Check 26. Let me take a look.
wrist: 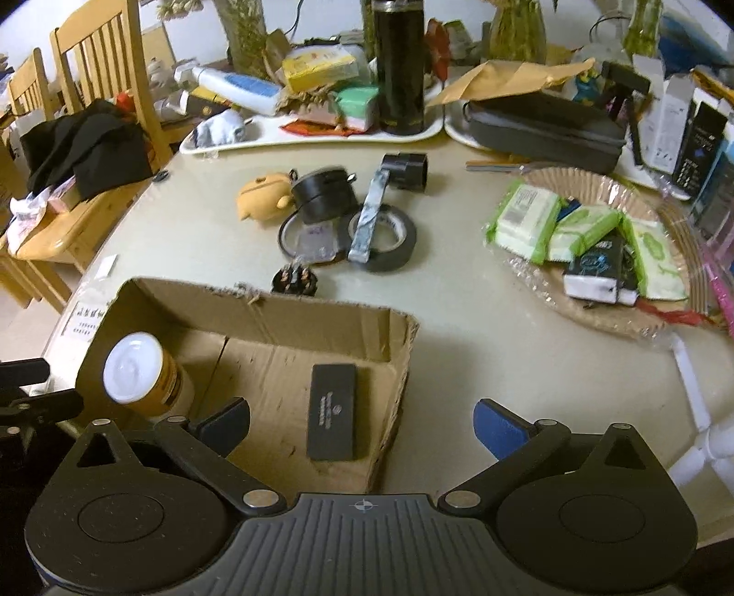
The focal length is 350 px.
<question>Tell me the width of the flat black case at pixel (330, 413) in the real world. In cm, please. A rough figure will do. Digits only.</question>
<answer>3</answer>
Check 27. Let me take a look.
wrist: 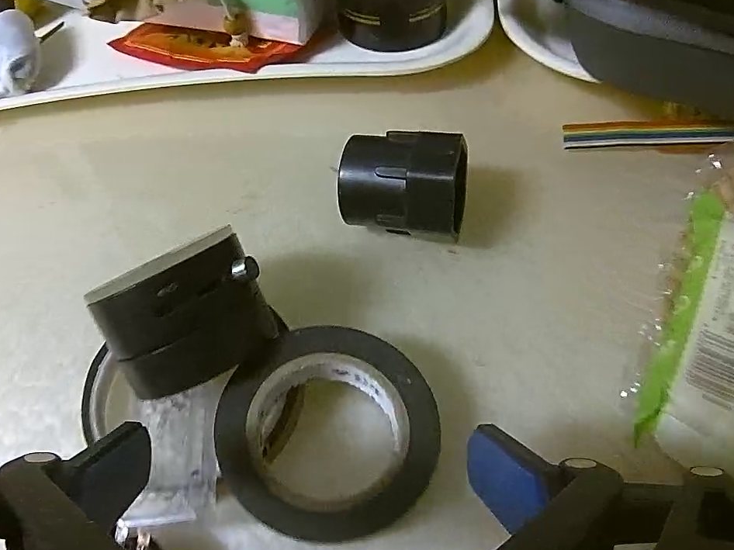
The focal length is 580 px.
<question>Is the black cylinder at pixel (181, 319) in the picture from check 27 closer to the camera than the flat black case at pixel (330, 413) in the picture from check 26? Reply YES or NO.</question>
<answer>YES</answer>
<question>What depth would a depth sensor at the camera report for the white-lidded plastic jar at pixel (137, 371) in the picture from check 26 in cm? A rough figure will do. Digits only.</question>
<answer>20</answer>
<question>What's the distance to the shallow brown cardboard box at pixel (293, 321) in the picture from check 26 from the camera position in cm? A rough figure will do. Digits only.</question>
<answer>23</answer>
